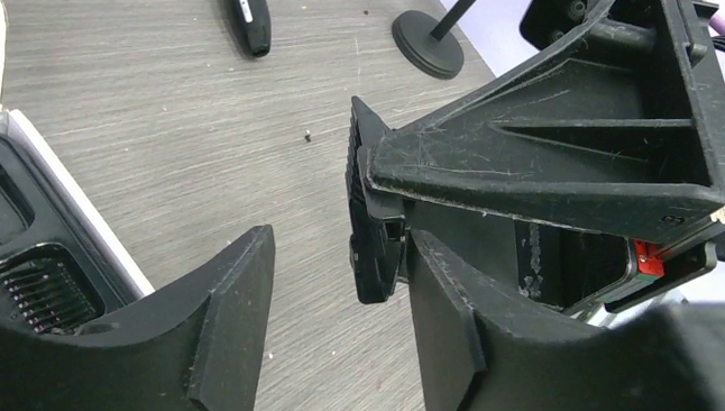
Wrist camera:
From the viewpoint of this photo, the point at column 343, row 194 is 0.442 metres away.
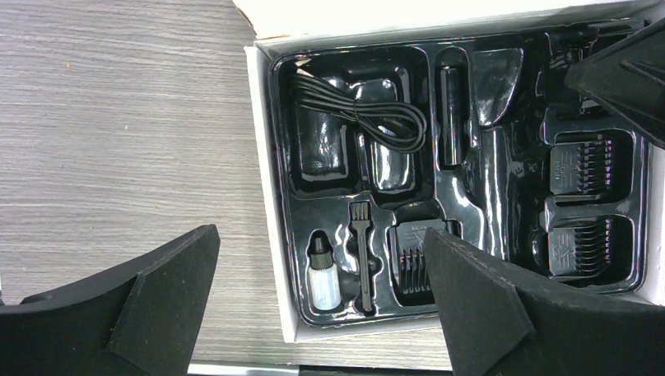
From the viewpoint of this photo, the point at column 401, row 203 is 0.255 metres away.
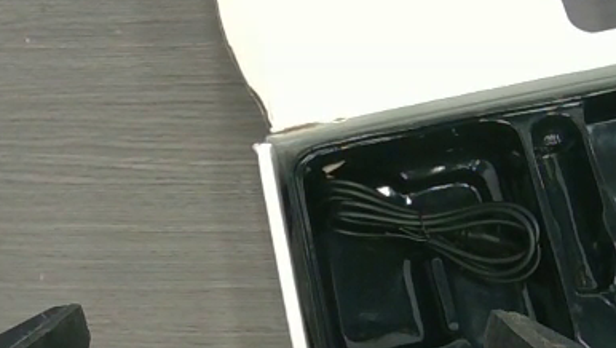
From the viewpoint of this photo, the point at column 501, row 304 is 0.303 metres away.
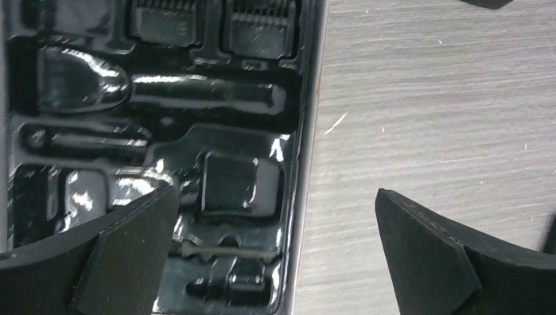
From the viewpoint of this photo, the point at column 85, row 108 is 0.226 metres away.
